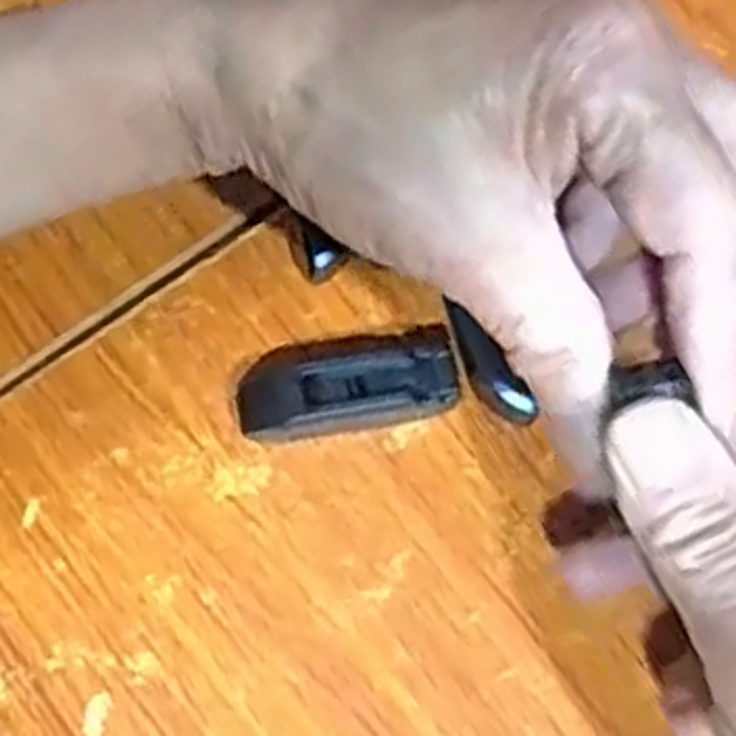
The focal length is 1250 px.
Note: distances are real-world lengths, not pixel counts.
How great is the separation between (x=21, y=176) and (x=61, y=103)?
0.86 inches

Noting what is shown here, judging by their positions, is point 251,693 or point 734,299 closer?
point 734,299

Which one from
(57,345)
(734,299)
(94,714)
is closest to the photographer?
(734,299)

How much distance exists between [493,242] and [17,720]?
0.161m

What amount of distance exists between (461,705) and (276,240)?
0.130 m

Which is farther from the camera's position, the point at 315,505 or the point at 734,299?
the point at 315,505

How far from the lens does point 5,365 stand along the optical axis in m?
0.331

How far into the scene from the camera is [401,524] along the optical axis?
326 millimetres

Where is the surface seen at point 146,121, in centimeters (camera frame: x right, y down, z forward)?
(-5.0, -5.6, 27.6)

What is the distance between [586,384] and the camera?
0.903 feet

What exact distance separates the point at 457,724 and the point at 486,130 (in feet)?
0.478

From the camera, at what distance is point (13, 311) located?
338 mm

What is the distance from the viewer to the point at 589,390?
27.5 centimetres

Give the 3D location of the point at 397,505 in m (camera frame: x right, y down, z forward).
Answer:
(0.007, 0.035, 0.327)

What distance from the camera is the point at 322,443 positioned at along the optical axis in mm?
329

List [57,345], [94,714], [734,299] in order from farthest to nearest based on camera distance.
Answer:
[57,345] > [94,714] > [734,299]

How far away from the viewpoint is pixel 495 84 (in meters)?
0.252

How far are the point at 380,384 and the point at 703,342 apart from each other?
85mm

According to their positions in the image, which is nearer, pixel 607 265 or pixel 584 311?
pixel 584 311

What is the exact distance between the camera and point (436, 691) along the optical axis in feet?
1.029

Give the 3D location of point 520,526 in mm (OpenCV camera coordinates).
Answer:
(38, 40, 328)

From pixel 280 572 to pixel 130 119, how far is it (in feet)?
0.392

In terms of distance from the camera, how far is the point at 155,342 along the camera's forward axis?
1.100 feet
